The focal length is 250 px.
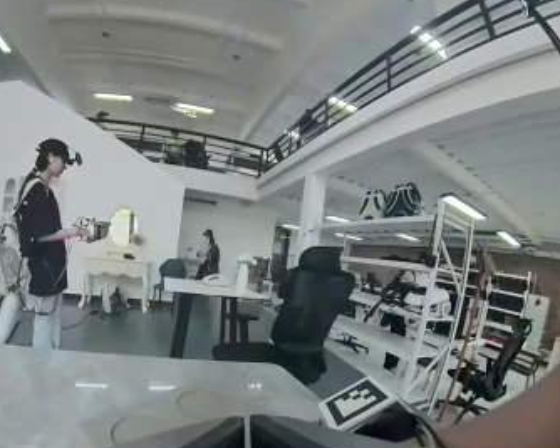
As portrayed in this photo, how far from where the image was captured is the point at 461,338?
220.5 centimetres

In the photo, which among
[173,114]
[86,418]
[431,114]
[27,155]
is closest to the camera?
[86,418]

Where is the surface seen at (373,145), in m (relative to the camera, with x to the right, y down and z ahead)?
(0.976, -0.846, 2.698)

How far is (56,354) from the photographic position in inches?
15.54

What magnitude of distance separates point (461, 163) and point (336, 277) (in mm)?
2786

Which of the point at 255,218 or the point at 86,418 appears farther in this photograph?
the point at 255,218

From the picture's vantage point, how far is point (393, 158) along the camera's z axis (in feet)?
10.265

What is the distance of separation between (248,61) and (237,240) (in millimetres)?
4368

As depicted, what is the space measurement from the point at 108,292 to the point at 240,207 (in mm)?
3675

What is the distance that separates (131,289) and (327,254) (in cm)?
305.4

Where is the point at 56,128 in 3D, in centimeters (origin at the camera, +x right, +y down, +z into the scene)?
(-321.4, -165.1, 296.3)

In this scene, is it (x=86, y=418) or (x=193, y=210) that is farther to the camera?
(x=193, y=210)

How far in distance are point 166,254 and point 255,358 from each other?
2889 millimetres

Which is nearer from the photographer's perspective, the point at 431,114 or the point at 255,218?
the point at 431,114

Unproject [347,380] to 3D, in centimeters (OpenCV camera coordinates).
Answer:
(67.5, 139.5, 202.9)

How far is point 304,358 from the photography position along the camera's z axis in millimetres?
1071

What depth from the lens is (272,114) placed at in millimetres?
7181

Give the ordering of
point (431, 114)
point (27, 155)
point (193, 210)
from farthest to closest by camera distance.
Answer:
point (193, 210) → point (27, 155) → point (431, 114)

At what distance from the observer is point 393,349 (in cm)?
204.9

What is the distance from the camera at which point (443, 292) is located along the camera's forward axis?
6.490 ft

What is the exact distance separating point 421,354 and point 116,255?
385.9cm

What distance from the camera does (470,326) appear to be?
1.626 meters

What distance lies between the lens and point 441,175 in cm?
308.1
